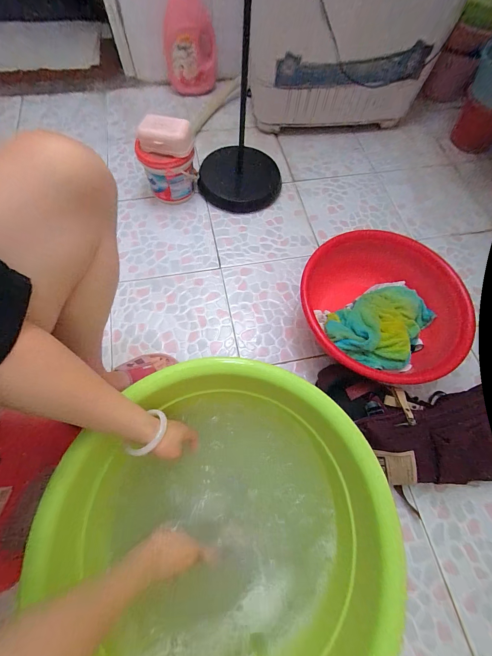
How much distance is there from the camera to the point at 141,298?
738 millimetres

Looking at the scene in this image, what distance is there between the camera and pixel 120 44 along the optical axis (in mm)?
955

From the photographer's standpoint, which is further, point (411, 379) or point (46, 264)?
point (411, 379)

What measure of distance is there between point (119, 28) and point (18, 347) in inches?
46.20

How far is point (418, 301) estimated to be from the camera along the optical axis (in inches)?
26.92

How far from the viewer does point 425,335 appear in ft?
2.245

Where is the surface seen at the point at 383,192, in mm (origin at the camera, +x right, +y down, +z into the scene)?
(430, -426, 891)

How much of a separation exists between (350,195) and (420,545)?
3.008ft

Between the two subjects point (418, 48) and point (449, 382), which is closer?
point (449, 382)

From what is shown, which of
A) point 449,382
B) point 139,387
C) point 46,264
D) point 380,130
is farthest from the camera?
point 380,130

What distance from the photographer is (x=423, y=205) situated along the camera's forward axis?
0.886 m

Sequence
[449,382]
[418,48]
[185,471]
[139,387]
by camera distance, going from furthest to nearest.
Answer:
1. [418,48]
2. [449,382]
3. [185,471]
4. [139,387]

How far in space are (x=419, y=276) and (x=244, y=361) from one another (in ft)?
1.658

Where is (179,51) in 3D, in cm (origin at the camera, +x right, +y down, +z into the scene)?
(-21.9, -90.2, 93.1)

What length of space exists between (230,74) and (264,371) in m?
1.151

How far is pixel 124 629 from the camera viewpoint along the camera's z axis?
0.402 meters

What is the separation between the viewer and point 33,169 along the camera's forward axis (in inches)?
11.07

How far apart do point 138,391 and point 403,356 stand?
0.532 m

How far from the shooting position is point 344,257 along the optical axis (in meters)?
0.702

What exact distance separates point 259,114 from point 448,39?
0.583 m

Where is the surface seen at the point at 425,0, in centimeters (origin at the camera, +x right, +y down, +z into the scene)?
(43.4, -79.4, 68.9)

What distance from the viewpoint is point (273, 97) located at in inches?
38.32

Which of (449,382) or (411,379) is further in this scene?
(449,382)
